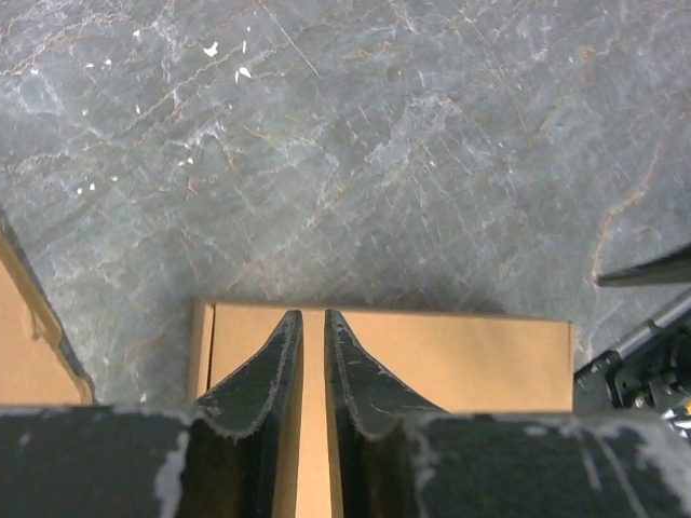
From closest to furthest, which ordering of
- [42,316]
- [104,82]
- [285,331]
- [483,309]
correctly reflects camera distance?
[285,331] → [42,316] → [104,82] → [483,309]

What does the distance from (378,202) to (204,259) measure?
13.5cm

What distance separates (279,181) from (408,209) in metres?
0.10

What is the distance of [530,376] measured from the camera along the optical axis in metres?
0.33

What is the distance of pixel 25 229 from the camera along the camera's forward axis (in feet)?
0.83

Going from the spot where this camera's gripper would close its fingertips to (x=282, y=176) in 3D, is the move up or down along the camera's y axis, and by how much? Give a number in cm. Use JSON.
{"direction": "up", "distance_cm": 7.6}

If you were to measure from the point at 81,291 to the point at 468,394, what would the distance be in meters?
0.25

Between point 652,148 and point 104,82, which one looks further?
point 652,148

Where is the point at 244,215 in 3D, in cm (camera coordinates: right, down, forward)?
(-6.8, -2.9, 30.8)

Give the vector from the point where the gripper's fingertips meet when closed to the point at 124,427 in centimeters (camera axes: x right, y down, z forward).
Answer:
(-0.5, -0.7, -11.7)

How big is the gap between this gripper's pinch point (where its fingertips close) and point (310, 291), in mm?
179

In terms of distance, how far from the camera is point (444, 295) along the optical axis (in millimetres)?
376

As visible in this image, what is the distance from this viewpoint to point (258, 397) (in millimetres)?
79

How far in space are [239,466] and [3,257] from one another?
25.1cm

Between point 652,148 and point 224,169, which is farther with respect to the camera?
point 652,148

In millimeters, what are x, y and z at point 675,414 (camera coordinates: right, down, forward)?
(330, 157, 483)

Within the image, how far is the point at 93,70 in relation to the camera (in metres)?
0.27

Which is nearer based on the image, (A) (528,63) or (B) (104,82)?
(B) (104,82)

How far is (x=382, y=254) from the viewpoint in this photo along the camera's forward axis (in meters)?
0.35

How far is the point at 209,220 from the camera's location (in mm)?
299

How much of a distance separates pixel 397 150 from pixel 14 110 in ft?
0.83

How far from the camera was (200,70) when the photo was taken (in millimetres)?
298

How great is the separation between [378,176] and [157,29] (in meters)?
0.18

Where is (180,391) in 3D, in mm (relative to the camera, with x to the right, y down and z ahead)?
(-104, 84, 289)

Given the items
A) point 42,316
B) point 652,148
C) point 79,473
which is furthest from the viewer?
point 652,148

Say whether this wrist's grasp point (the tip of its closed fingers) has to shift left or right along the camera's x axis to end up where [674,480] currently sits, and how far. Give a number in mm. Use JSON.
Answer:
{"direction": "right", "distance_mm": 32}

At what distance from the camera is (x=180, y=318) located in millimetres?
290
